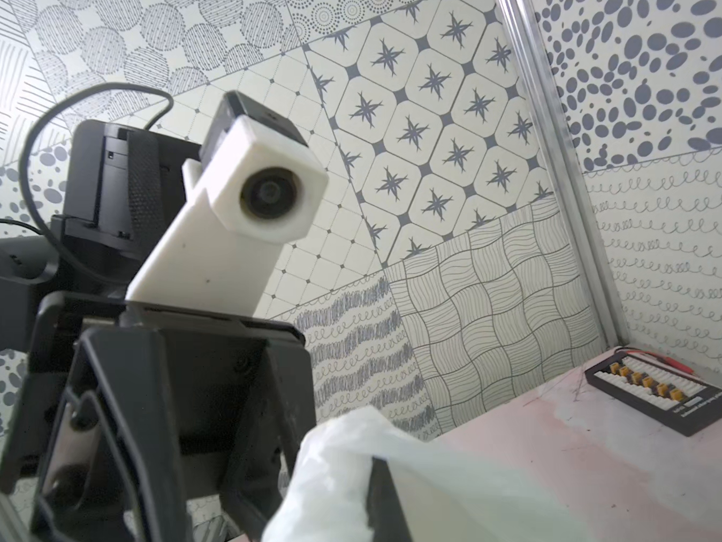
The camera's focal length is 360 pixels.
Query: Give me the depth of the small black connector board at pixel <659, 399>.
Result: 42.8 centimeters
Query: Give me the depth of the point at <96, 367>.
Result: 10.1 centimeters
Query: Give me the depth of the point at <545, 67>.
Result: 55.0 centimeters
